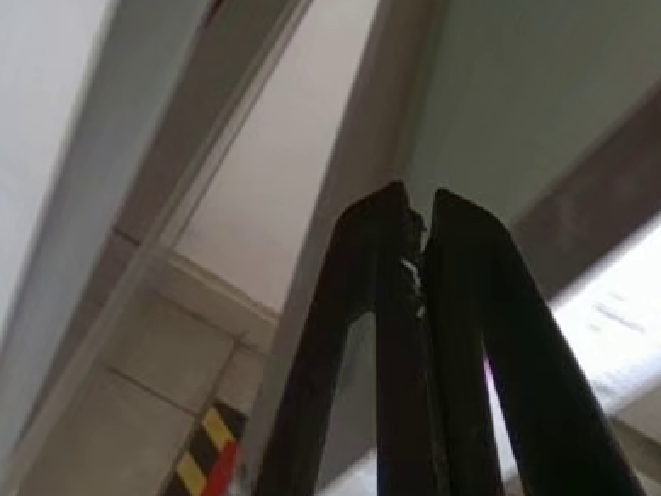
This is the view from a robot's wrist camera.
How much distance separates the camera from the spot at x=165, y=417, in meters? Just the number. 1.620
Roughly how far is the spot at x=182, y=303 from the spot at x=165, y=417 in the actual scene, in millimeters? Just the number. 194
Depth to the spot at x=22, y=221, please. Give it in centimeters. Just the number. 12.5
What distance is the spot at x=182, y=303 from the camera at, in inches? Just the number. 68.0
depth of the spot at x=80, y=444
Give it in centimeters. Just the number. 154.1
